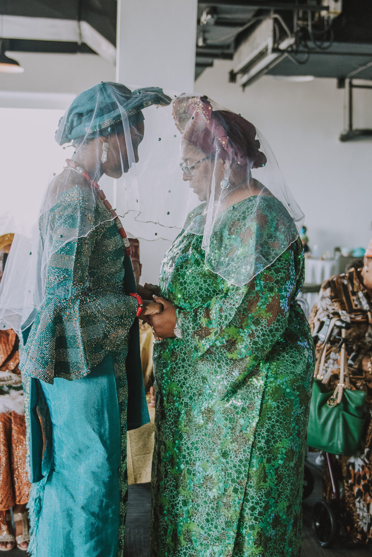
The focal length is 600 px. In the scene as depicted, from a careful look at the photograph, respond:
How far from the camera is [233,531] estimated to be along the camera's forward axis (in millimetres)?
1622

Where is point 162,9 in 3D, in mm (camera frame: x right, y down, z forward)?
(-129, -1425, 3293)

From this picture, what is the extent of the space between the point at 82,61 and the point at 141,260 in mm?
6959

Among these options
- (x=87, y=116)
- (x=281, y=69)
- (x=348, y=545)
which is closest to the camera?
(x=87, y=116)

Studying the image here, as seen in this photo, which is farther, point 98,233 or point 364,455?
point 364,455

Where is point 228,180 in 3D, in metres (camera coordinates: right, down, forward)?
(0.12, -0.27, 1.68)

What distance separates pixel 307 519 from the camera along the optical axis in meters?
2.86

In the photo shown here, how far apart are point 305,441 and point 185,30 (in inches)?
93.3

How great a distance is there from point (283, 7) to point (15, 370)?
4.54 meters

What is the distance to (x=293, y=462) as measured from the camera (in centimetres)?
170

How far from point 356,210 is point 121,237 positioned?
29.6 ft

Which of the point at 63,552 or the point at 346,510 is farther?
the point at 346,510

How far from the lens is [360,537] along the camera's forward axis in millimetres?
2547

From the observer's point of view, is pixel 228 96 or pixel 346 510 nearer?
pixel 346 510

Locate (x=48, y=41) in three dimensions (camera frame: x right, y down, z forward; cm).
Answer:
(-201, -345, 895)

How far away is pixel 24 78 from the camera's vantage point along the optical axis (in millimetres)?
9004

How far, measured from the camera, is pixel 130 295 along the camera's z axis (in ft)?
5.56

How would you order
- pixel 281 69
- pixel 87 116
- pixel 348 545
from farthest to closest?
pixel 281 69, pixel 348 545, pixel 87 116

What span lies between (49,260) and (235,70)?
27.6 feet

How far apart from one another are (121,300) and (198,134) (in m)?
0.50

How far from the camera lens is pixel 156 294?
75.1 inches

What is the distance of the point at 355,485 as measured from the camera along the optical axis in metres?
2.61

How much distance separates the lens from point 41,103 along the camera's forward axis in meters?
9.23
